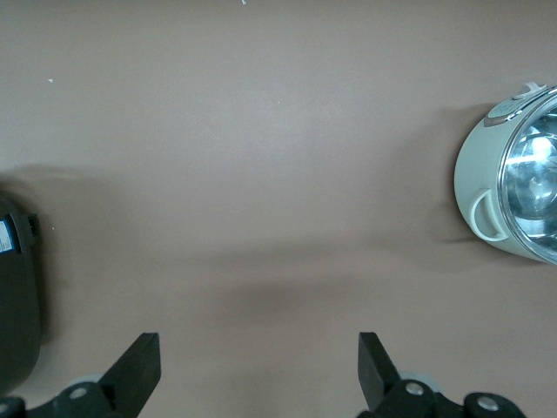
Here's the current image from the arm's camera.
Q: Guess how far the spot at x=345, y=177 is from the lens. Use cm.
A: approx. 55.9 centimetres
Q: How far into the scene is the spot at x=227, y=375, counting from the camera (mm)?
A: approx. 599 millimetres
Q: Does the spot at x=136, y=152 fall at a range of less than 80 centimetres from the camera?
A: yes
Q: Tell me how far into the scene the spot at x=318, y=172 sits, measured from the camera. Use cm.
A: approx. 55.8 centimetres
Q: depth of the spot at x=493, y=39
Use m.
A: approx. 0.534 metres
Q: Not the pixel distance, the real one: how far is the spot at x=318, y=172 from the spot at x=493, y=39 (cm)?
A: approx. 35.0 centimetres
